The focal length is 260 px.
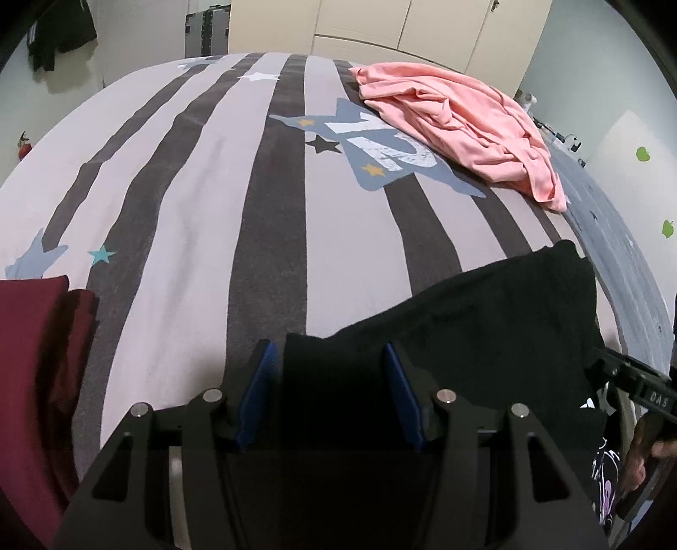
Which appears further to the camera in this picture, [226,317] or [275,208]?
[275,208]

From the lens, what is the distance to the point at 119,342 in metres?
0.092

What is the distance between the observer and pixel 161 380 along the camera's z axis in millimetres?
90

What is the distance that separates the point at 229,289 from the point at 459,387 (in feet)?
0.399

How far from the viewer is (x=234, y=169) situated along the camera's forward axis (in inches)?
6.80

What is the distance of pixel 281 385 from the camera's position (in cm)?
10.2

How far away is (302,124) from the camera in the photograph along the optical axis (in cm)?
23.0

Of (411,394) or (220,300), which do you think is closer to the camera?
(411,394)

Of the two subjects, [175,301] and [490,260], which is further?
[490,260]

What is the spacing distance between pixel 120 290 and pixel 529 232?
0.334 m

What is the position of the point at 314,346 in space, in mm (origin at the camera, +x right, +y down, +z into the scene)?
(-8, 31, 111)

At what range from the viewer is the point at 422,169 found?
8.84 inches

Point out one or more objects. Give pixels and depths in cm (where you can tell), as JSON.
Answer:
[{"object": "black garment", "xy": [487, 312], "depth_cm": 12.4}, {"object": "striped bedspread", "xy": [203, 203], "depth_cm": 14.9}, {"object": "folded maroon garment", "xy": [37, 350]}, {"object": "crumpled pink garment", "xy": [461, 122], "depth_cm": 23.8}]

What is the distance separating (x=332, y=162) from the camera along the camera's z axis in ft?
0.652

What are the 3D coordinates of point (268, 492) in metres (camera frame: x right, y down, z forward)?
(-0.025, 0.086, 0.074)

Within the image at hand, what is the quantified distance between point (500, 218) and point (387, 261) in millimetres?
147

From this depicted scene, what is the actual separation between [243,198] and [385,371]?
0.436ft

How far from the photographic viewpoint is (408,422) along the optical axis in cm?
7.3
